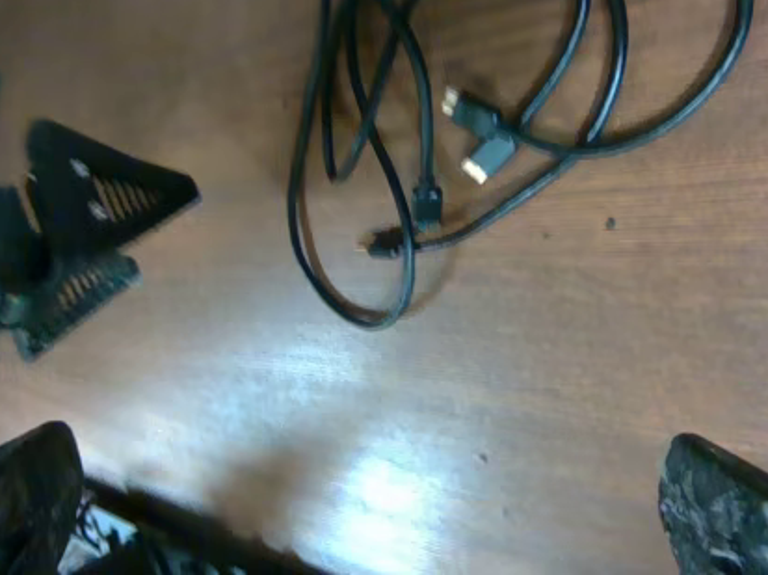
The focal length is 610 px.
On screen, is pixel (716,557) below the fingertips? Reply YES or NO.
YES.
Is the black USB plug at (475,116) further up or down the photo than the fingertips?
Up.
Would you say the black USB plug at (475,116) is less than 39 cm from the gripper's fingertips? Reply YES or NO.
YES.
